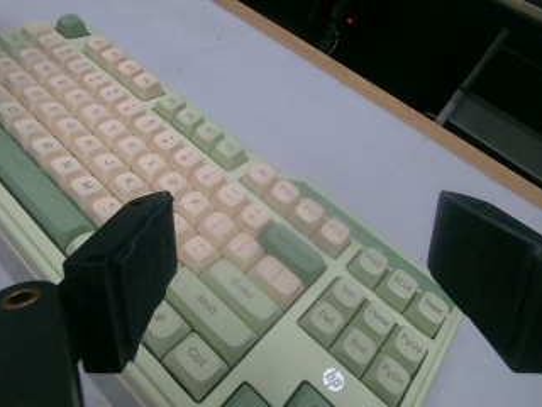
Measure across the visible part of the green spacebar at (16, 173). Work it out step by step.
Actual size: about 1.7 cm
Edge pixels: (5, 184), (31, 160)
Size in pixels = sqrt((31 - 5)^2 + (184 - 160)^2) = 35 px
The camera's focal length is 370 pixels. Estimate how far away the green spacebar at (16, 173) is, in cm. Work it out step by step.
Depth = focal length * actual size / size in pixels = 370 * 1.7 / 35 = 18.0 cm
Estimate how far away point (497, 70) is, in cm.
139.2
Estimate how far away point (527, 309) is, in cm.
6.9
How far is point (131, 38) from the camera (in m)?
0.38
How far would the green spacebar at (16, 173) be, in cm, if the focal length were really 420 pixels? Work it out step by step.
Depth = focal length * actual size / size in pixels = 420 * 1.7 / 35 = 20.4 cm
